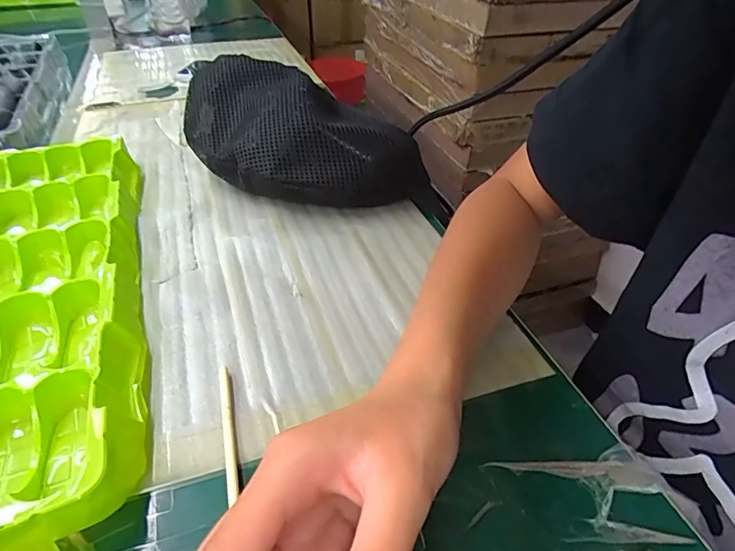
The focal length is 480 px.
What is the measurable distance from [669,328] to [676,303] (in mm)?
17

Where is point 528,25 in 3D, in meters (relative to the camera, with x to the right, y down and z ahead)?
(0.277, -0.430, 0.827)

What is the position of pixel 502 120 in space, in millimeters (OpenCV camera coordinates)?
(253, -290, 901)

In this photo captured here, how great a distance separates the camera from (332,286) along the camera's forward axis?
342 millimetres

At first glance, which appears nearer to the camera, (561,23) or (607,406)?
(607,406)

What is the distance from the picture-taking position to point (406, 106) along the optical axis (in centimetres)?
115.6

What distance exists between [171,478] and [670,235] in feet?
0.920

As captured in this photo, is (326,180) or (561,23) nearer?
(326,180)

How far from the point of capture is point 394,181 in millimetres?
426

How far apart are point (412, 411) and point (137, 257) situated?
10.56 inches

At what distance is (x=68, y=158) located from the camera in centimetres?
46.2

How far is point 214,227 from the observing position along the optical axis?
1.304 feet

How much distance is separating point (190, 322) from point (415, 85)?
2.958ft

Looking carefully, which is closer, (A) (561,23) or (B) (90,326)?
(B) (90,326)

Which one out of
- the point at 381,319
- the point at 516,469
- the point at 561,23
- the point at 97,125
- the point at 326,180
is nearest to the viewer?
the point at 516,469

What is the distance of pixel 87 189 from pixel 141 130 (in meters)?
0.160

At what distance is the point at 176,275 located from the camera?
0.351 meters

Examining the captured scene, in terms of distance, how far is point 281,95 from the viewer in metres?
0.420

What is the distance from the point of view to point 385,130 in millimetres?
407

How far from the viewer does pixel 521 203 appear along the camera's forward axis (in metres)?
0.330

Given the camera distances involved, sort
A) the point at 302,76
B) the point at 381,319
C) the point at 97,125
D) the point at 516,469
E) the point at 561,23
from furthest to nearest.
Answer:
the point at 561,23, the point at 97,125, the point at 302,76, the point at 381,319, the point at 516,469

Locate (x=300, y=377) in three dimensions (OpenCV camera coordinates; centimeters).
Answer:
(-3.9, 5.9, 28.1)
